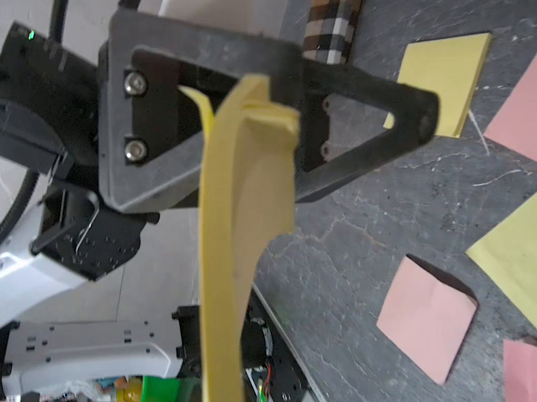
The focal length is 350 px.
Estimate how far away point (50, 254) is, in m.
0.241
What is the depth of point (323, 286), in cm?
43.1
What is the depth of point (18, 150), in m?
0.192
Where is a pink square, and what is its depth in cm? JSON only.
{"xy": [425, 319], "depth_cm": 30.0}
